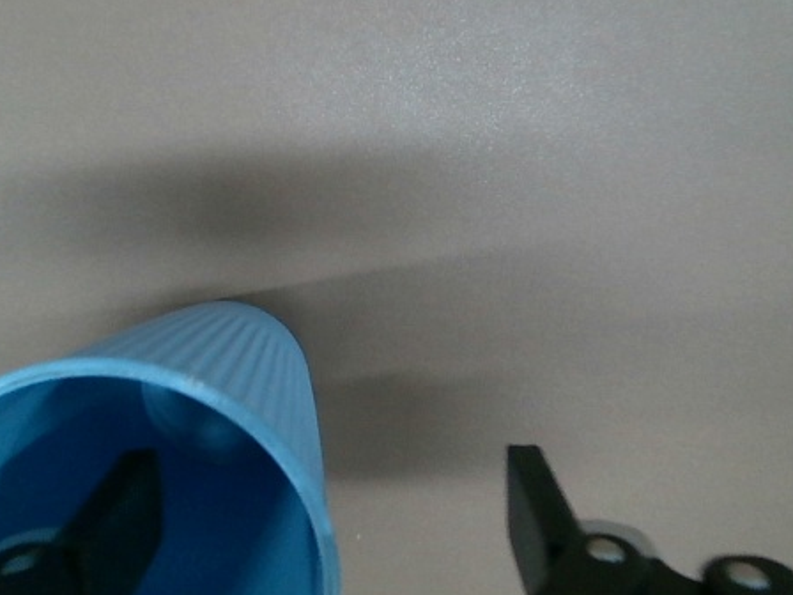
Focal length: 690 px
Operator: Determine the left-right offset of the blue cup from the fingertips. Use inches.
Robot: left: 0.8
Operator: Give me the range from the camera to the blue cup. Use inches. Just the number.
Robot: 4.7
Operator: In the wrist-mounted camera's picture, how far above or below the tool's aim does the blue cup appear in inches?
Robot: up: 1.4
